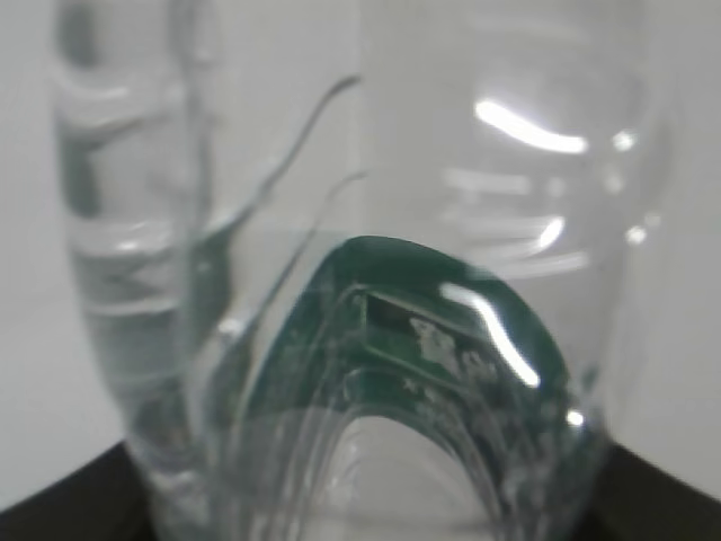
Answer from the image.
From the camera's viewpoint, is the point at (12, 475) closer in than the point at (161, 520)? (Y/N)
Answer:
N
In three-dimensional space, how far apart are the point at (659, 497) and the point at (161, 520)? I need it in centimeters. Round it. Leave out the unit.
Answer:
6
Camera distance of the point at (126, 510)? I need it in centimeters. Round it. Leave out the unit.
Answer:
6
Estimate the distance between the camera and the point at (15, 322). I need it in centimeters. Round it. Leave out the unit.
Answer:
31
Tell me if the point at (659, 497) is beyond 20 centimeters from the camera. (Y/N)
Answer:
N
